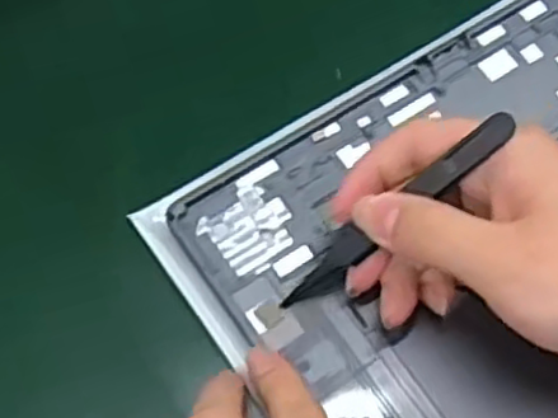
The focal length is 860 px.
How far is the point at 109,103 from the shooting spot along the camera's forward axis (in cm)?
42.1

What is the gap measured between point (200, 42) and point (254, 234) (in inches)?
5.15

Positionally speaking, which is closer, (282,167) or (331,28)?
(282,167)

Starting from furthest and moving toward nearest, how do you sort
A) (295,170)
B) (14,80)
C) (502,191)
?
(14,80), (295,170), (502,191)

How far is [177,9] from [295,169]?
0.416 feet

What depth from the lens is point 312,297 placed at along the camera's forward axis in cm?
33.5

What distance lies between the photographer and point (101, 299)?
358 mm

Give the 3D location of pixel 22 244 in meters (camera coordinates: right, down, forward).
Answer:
(-0.104, 0.015, 0.374)

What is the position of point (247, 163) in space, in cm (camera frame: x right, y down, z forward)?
(-1.2, -1.9, 35.6)

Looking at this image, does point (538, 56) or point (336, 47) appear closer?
point (538, 56)

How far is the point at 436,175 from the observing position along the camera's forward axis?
289 millimetres

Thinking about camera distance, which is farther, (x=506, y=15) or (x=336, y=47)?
(x=336, y=47)

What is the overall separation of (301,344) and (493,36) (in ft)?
0.54

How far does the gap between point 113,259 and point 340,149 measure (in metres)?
0.10

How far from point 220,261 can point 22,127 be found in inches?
5.00

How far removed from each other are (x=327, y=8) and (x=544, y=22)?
11.1 cm

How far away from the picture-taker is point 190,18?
17.10 inches

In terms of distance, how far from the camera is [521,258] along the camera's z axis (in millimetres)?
266

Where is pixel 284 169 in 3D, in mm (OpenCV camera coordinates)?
(3, -16, 354)

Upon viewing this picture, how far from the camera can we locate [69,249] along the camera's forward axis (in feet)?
1.23

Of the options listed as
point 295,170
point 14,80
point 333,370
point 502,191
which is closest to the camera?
point 502,191

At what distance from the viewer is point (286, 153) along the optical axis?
14.07 inches

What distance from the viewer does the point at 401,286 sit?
0.31 meters
